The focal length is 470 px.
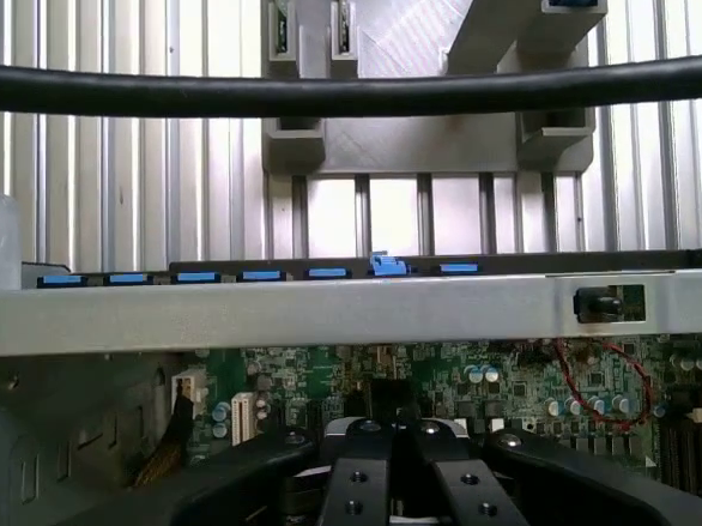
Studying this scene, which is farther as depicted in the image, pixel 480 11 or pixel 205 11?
pixel 205 11

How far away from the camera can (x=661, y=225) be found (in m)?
0.303

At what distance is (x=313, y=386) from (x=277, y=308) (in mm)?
162

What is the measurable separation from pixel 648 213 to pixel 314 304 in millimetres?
276

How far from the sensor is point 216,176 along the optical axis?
11.62 inches

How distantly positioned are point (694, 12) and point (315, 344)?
0.358 m

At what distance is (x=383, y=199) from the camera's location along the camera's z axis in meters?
0.299

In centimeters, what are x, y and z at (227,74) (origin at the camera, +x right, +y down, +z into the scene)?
(-7.8, -11.9, 29.8)

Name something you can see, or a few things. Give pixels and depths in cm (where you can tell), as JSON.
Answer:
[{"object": "motherboard", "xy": [497, 380], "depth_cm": 27.2}, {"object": "black cable", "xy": [353, 91]}]

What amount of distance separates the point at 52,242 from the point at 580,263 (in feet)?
1.049

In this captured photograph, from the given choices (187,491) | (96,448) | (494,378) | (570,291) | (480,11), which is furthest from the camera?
(494,378)

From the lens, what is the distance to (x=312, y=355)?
0.273m

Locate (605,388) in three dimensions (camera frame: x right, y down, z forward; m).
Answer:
(0.150, 0.074, 0.274)

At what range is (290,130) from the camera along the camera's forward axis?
27.0 centimetres

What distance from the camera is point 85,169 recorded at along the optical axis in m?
0.291

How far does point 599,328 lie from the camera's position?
0.411 ft

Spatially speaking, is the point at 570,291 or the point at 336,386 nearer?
the point at 570,291

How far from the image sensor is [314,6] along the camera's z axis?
0.971 ft
